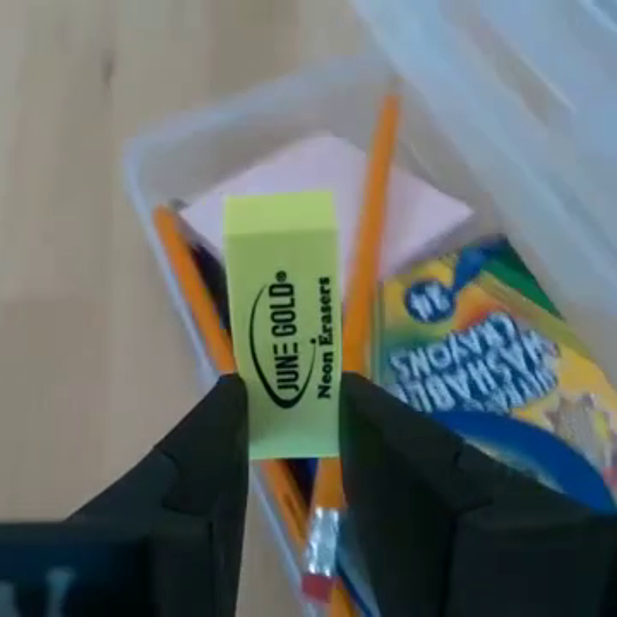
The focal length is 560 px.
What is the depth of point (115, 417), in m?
0.203
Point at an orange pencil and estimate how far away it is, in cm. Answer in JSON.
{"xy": [367, 271], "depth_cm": 18.2}
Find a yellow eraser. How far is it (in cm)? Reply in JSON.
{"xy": [278, 225], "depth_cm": 9.7}
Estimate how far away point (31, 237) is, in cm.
23.7
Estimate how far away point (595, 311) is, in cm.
20.5
